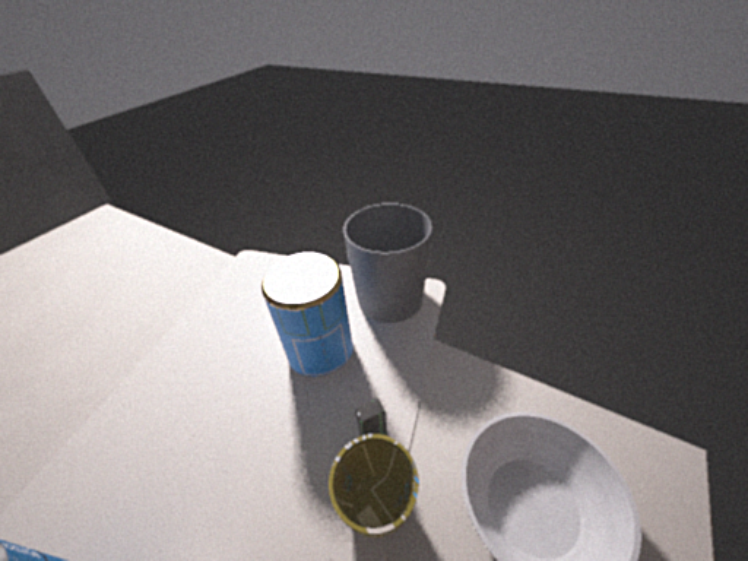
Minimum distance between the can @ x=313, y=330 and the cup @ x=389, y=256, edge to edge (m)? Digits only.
0.027
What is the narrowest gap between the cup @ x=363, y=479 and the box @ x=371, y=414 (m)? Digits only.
0.011
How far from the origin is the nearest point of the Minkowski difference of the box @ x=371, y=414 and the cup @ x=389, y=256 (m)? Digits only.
0.120
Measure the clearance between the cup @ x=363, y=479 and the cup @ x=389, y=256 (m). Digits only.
0.151
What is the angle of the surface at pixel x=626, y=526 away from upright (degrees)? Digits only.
19
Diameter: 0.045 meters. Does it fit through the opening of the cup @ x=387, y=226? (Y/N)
Y
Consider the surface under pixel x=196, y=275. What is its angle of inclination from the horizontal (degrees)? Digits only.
0
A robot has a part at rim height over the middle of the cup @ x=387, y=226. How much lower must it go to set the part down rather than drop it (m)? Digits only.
0.104
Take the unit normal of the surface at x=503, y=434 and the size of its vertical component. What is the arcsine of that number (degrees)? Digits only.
30
